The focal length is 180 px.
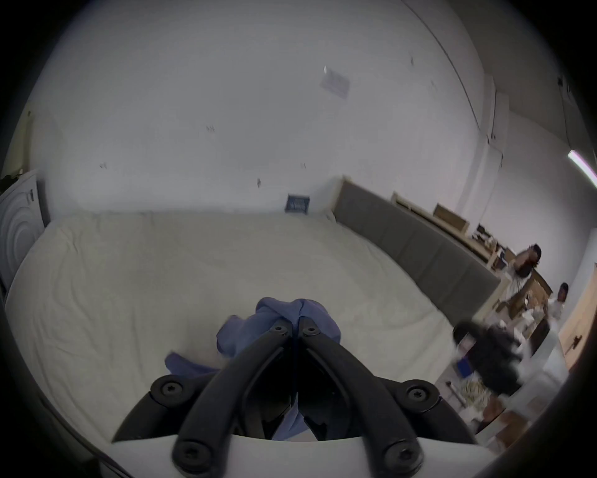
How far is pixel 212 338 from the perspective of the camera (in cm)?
34.9

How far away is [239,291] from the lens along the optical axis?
50.2 cm

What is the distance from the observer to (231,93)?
675 mm

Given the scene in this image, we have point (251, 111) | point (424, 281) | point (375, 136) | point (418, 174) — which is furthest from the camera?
point (418, 174)

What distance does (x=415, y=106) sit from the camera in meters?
1.19

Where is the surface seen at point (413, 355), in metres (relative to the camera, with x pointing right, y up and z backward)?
(0.370, -0.372, -0.412)

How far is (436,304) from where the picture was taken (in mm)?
609

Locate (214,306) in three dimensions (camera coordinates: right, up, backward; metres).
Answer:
(-0.231, -0.180, -0.428)

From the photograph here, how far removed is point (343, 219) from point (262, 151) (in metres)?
0.68

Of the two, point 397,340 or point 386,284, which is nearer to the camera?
point 397,340

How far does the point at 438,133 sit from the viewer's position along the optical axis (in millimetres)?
1529

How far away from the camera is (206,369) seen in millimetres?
273

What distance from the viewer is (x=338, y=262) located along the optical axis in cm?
77.8

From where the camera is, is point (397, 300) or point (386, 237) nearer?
point (397, 300)

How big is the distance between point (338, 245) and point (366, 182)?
0.83 m

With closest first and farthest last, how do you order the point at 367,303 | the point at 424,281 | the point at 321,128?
the point at 367,303
the point at 424,281
the point at 321,128

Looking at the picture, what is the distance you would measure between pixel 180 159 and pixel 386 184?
5.644ft

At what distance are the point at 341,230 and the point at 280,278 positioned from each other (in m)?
0.64

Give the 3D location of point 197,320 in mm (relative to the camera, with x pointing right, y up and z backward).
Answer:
(-256, -204, -373)

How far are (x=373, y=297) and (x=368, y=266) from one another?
202mm

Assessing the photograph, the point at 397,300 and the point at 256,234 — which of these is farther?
the point at 256,234

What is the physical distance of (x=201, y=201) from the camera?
0.92 meters

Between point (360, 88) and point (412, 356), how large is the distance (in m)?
1.56
